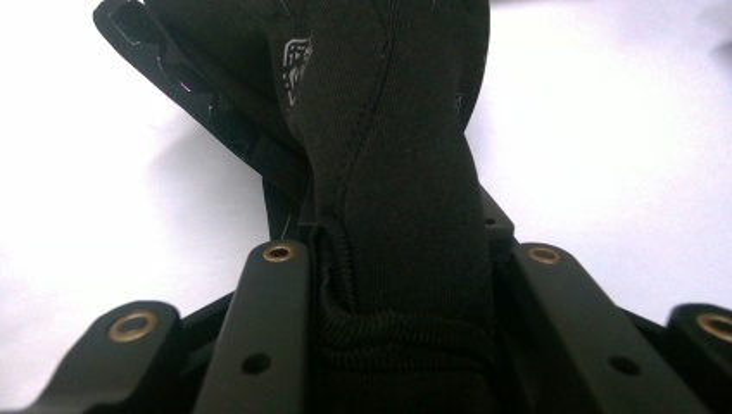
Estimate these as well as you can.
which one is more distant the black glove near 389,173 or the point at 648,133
point at 648,133

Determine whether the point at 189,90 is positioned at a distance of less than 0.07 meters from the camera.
No.

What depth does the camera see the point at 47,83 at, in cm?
16.1

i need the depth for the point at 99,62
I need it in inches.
6.5

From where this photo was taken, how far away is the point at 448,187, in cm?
7.6

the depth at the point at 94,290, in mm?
132

